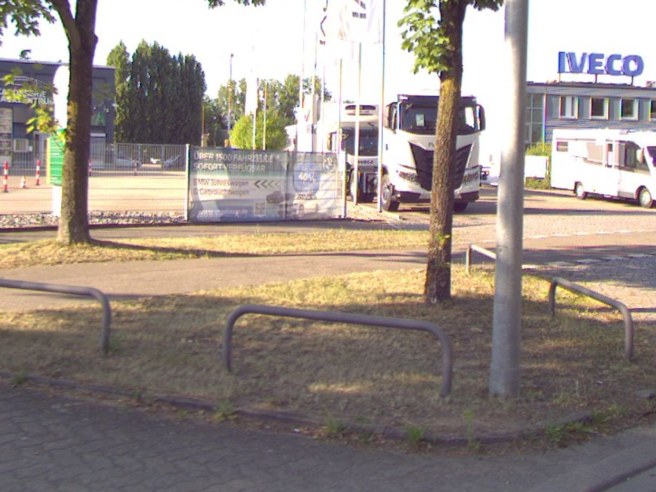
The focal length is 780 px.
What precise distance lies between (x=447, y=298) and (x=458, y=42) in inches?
96.1

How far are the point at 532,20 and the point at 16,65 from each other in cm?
815

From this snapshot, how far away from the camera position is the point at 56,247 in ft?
34.0

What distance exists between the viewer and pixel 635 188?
95.1ft

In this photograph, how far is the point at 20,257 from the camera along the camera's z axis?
9.70 metres

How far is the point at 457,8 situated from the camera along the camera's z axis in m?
7.68

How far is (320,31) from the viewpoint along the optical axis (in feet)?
83.3

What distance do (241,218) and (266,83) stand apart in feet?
84.1

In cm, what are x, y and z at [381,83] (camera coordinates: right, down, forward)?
(142, -417, 2064)

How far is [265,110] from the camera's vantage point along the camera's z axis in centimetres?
4081

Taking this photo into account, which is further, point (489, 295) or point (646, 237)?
point (646, 237)

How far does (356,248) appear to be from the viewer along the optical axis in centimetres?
1253

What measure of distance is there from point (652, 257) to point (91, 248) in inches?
345

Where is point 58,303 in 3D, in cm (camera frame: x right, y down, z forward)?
(-247, 50, 709)

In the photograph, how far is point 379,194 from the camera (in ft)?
68.6

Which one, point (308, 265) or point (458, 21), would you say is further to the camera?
point (308, 265)

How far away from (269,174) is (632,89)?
3561cm

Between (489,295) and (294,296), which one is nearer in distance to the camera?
(294,296)

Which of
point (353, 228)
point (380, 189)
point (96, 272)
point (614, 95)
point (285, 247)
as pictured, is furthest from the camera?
point (614, 95)

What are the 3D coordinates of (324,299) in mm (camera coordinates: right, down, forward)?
(-39, 498, 7801)

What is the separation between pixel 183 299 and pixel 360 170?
18.7 m

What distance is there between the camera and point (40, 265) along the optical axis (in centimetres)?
938

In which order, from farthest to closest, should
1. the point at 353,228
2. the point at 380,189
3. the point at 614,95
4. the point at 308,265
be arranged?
the point at 614,95 > the point at 380,189 > the point at 353,228 > the point at 308,265
